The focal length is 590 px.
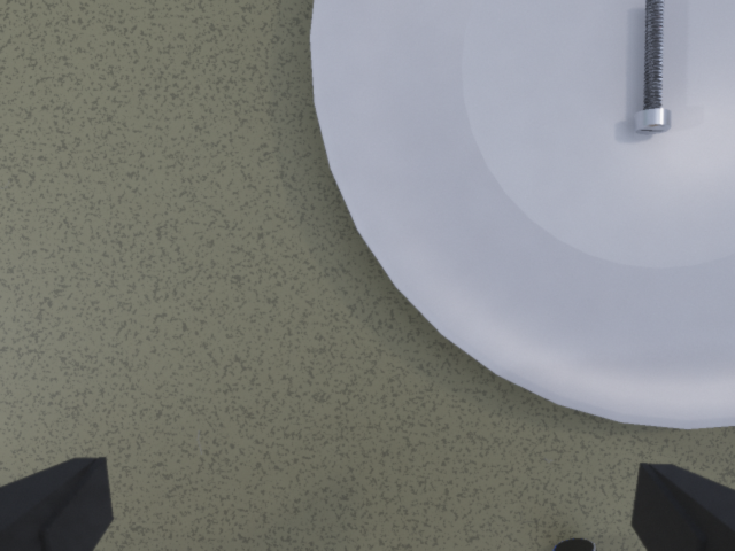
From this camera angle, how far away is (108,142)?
0.673 feet

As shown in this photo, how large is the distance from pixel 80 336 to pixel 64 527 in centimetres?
11.4

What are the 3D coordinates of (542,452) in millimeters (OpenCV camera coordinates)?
(62, 62, 206)

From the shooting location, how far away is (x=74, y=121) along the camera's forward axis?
0.673 ft

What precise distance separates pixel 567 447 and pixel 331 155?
0.425 ft

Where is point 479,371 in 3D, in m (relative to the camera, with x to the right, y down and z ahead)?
(0.039, 0.034, 0.206)

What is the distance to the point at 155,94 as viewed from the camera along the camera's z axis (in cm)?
20.6

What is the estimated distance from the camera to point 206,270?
0.205m

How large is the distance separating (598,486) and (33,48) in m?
0.250

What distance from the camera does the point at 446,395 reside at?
0.206 m

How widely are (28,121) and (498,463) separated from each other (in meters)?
0.203

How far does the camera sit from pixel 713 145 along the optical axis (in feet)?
0.677

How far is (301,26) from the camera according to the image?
0.208 metres

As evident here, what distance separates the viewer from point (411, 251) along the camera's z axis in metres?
0.187
